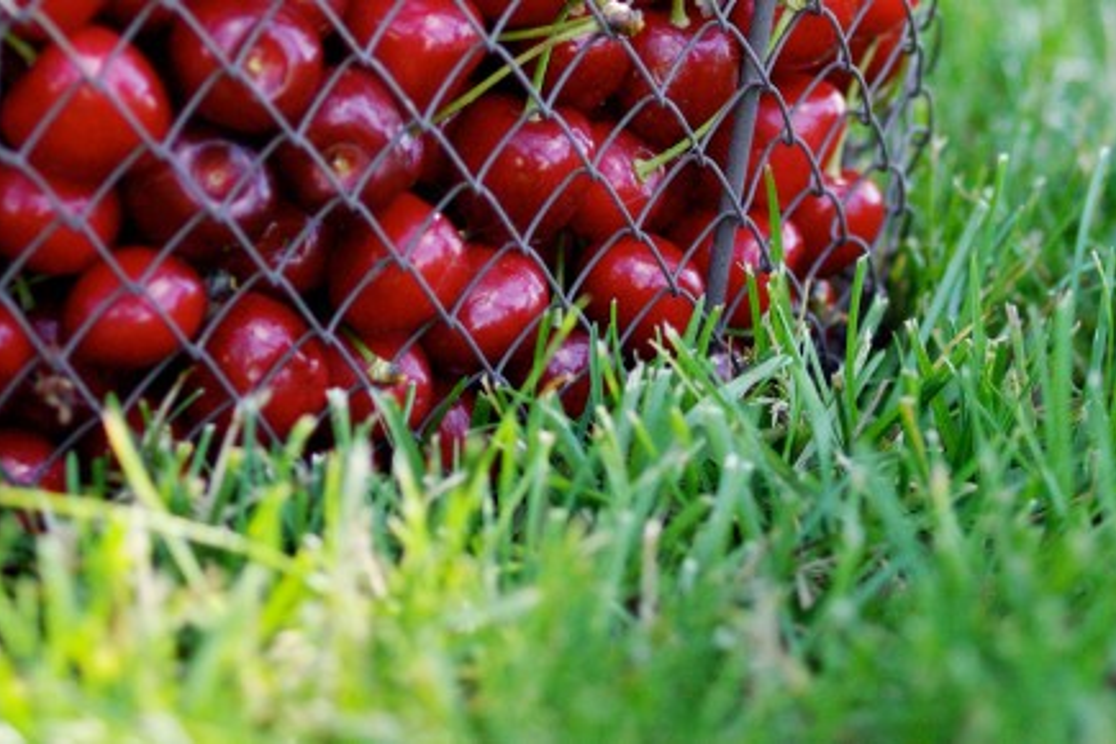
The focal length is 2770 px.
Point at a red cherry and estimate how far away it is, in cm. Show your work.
Location: (85, 106)
Edge pixels: (3, 134), (157, 80)
Apparent span = √((157 − 3)² + (134 − 80)²) = 163 px
True span ≈ 2.2 cm
Distance from the camera = focal length × true span ÷ apparent span = 2770 × 2.2 ÷ 163 = 37.4 cm
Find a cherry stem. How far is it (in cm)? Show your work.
Location: (516, 65)
Edge pixels: (432, 121), (591, 19)
Apparent span = √((591 − 432)² + (121 − 19)²) = 189 px
True span ≈ 2.9 cm
Distance from the camera = focal length × true span ÷ apparent span = 2770 × 2.9 ÷ 189 = 42.5 cm
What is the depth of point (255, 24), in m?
0.388
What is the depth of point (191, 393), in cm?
40.9
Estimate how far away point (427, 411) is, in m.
0.428
